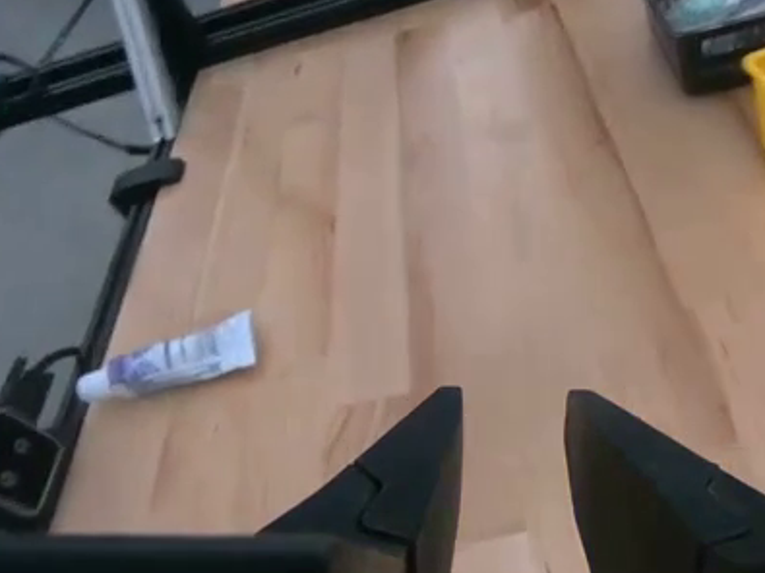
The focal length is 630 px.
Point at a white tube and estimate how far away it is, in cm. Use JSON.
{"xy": [169, 357], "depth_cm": 34.3}
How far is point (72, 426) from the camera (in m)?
0.348
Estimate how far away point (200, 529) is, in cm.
29.4
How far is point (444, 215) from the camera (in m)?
0.388
